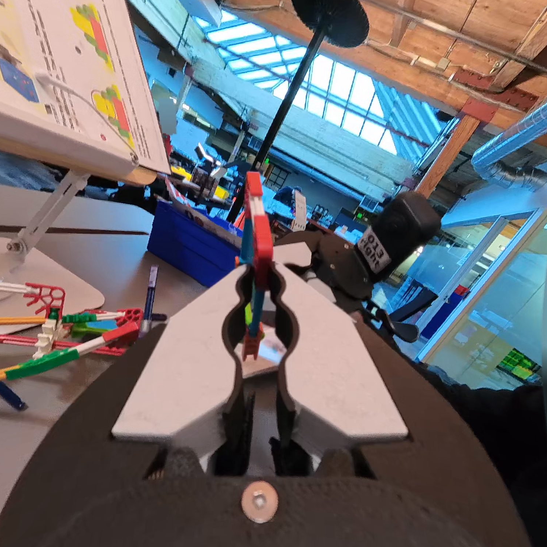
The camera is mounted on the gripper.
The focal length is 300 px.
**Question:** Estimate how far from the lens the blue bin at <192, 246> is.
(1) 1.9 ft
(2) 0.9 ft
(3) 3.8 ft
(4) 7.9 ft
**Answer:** (1) 1.9 ft

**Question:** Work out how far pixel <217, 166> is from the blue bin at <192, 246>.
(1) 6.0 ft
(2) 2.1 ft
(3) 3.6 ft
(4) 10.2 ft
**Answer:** (4) 10.2 ft

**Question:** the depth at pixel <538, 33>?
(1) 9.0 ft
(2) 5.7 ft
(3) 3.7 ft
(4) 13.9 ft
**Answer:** (1) 9.0 ft

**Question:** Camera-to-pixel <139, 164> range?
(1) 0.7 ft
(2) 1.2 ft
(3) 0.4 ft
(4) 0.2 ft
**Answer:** (2) 1.2 ft

